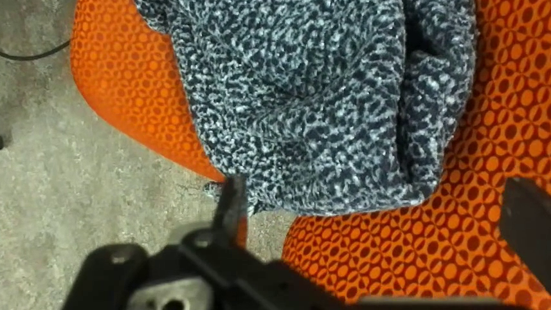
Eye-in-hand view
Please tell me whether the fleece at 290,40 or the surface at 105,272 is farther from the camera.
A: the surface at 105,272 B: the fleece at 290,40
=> B
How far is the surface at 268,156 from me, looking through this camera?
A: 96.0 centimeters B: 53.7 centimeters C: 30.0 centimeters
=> B
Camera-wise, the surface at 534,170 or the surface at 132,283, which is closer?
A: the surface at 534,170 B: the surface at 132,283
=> B
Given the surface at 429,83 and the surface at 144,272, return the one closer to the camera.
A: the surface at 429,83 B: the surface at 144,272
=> B
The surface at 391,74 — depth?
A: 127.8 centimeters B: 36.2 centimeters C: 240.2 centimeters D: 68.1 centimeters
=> B
